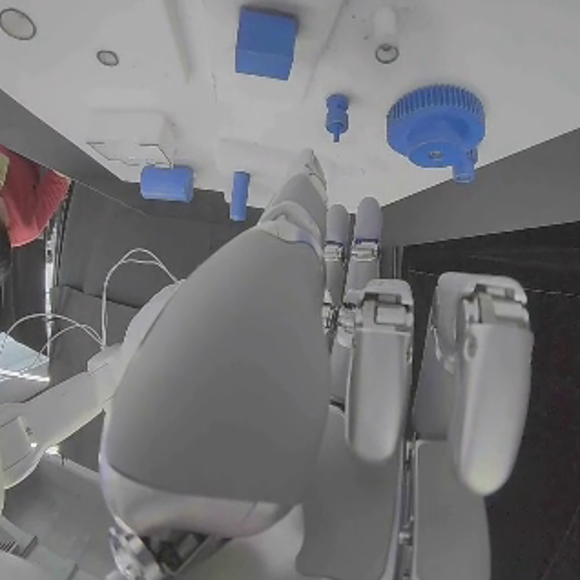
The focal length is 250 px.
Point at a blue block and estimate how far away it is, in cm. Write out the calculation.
Location: (265, 39)
Endpoints: (261, 75), (269, 13)
Size in pixels = sqrt((269 - 261)^2 + (75 - 13)^2) = 63 px
Physical size: about 2.1 cm
Distance from the camera = focal length * physical size / size in pixels = 250 * 2.1 / 63 = 8.3 cm
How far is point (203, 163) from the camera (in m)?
0.251
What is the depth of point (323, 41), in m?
0.085
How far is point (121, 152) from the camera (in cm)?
18.1
